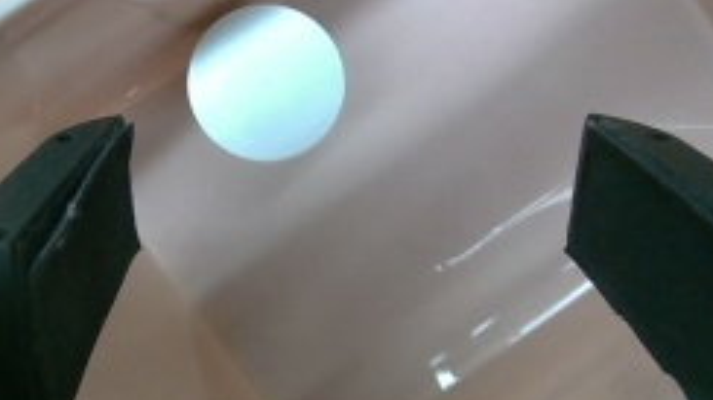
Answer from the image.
How about the round white cap, does it exceed 5.9 centimetres across?
no
i need the depth for the round white cap
(in centimetres)
16.1 centimetres
